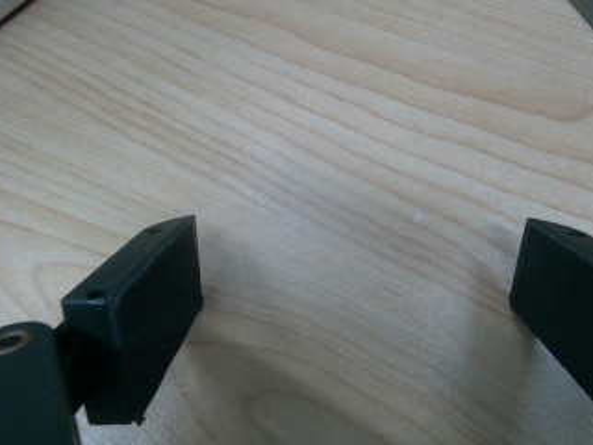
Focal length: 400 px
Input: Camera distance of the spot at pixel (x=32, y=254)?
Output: 11.7 centimetres
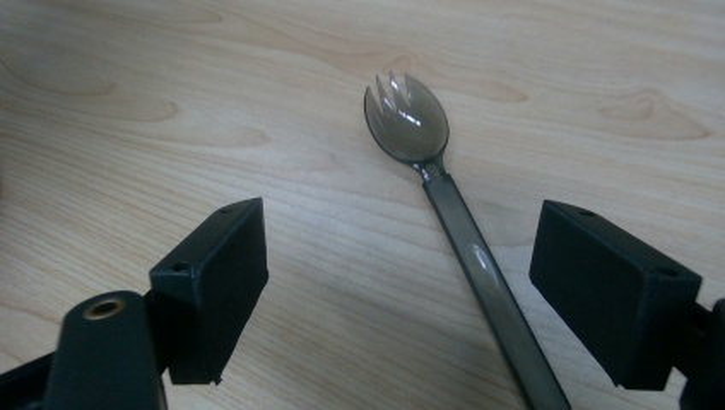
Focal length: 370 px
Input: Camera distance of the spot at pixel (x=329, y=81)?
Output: 17.3 centimetres
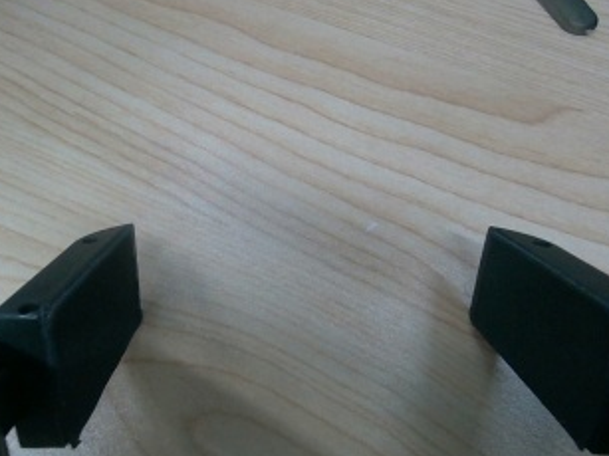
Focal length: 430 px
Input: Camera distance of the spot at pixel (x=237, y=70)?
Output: 14.2 centimetres
